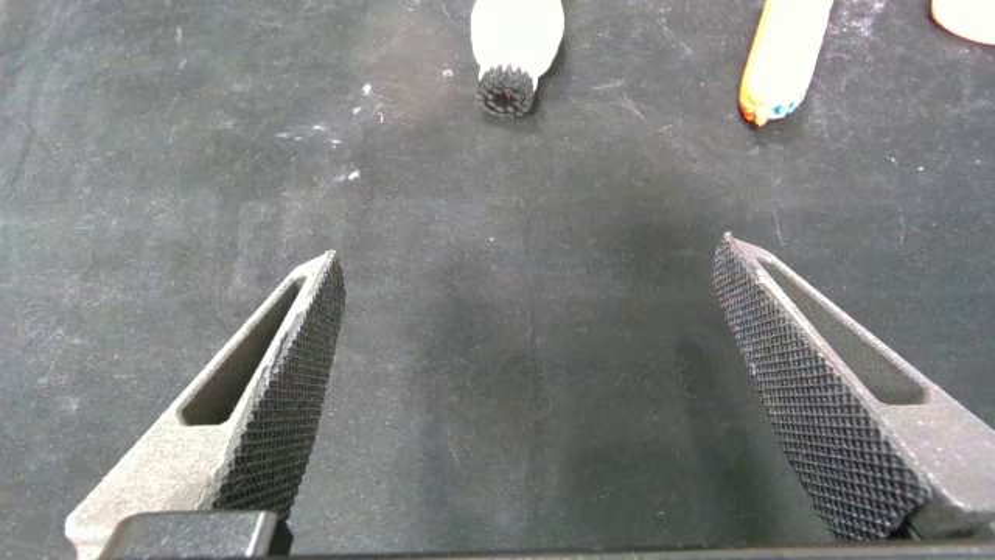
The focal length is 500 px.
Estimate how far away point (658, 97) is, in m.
0.240
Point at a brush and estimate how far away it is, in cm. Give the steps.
Pixel: (515, 45)
Edges: (474, 59), (554, 59)
Size in the image = 554 - 474 = 80 px
Actual size ≈ 3.7 cm
Depth = focal length * actual size / size in the image = 500 * 3.7 / 80 = 23.1 cm
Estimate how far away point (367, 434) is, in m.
0.185
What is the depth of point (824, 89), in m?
0.240
